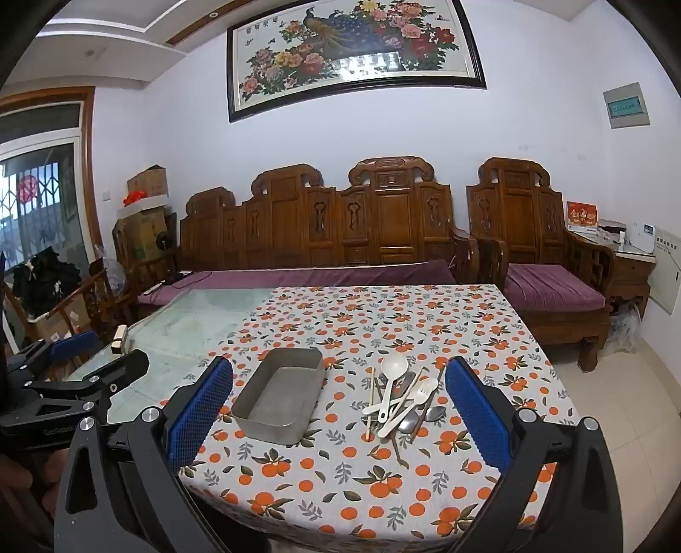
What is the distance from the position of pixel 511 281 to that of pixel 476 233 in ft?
1.601

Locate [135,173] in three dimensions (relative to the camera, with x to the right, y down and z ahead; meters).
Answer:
(-2.020, -1.132, 1.836)

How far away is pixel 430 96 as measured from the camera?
1241mm

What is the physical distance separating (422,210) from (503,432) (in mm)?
1551

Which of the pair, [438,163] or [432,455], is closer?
[432,455]

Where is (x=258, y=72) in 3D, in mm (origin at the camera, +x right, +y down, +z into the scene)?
(-590, -1589, 1383)

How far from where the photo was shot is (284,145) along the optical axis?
1583mm

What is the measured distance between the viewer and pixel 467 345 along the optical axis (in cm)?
56.1

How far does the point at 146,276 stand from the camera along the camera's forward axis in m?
1.656

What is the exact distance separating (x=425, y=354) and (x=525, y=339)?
0.897ft

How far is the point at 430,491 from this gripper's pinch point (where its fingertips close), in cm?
30.1

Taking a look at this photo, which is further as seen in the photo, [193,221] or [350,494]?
[193,221]

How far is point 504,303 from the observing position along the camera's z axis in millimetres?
710

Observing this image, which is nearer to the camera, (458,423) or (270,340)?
(458,423)

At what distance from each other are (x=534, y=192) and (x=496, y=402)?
1.755 metres

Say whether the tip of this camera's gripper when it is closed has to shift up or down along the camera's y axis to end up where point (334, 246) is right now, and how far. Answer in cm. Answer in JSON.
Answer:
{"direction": "up", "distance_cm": 29.0}

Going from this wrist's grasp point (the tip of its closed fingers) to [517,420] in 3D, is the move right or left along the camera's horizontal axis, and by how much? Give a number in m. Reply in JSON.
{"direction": "right", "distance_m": 0.055}

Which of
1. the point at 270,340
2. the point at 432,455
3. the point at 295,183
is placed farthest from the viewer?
the point at 295,183

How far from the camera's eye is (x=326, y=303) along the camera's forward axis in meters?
0.871

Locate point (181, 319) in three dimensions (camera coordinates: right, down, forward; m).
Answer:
(-0.595, 0.123, 0.863)

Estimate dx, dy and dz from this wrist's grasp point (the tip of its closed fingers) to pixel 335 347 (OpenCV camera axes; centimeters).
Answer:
(-1.0, 11.0, 50.1)

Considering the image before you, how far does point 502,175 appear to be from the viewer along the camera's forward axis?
49.92 inches

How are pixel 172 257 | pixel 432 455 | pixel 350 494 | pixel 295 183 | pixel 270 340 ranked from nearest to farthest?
1. pixel 350 494
2. pixel 432 455
3. pixel 270 340
4. pixel 295 183
5. pixel 172 257

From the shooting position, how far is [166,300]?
138.8cm

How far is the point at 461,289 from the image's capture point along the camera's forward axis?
84.6cm

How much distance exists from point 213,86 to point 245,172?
90.8 cm

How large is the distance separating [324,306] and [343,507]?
2.084 ft
